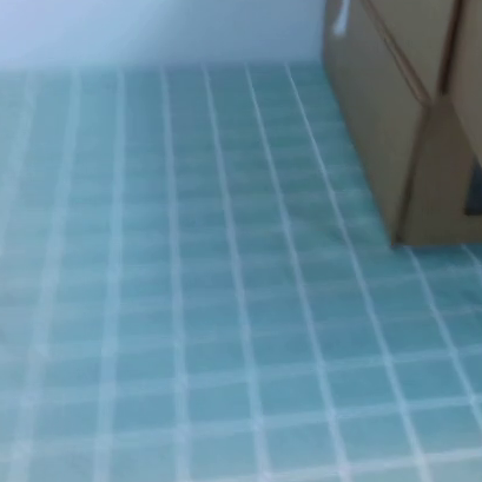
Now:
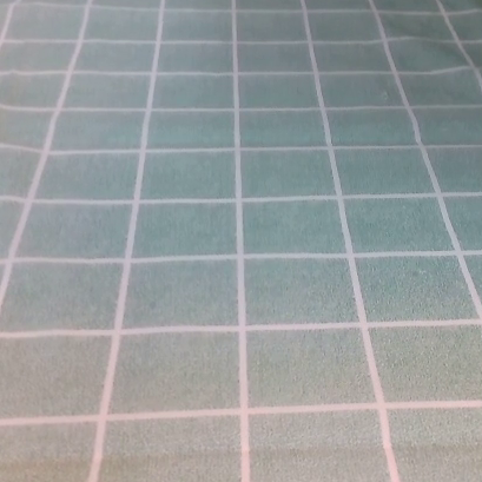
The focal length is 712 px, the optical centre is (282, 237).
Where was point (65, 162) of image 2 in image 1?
[53, 358]
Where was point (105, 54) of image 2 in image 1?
[76, 254]
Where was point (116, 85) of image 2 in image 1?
[86, 283]
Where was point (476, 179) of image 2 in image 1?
[346, 351]
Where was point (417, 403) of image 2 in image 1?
out of view
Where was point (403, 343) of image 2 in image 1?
out of view
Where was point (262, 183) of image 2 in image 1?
[195, 365]
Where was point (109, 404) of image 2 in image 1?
out of view
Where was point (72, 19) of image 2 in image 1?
[48, 221]
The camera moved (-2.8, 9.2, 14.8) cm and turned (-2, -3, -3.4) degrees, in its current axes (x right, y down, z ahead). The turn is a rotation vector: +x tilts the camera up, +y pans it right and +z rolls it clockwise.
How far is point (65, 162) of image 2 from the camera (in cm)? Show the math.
Match in image 1: (53, 358)
Lens distortion: small
Without the rotation = (53, 358) rotated by (2, 3, 3.4) degrees = (89, 319)
Parallax in y = 319 - 162 = 157 px
Pixels from centre = 319 - 237 = 82 px
Depth = (focal length · move down - pixels from centre · move ahead) / parallax = (712 · 9.2 - 82 · 14.8) / 157 = (6550.4 - 1213.6) / 157 = 5336.8 / 157 = 34.0 cm
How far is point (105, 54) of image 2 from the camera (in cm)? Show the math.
Match in image 1: (76, 254)
Lens distortion: small
Without the rotation = (76, 254) rotated by (2, 3, 3.4) degrees = (116, 218)
Parallax in y = 218 - 54 = 164 px
Pixels from centre = 218 - 237 = -19 px
Depth = (focal length · move down - pixels from centre · move ahead) / parallax = (712 · 9.2 - (-19) · 14.8) / 164 = (6550.4 - (-281.2)) / 164 = 6831.6 / 164 = 41.7 cm
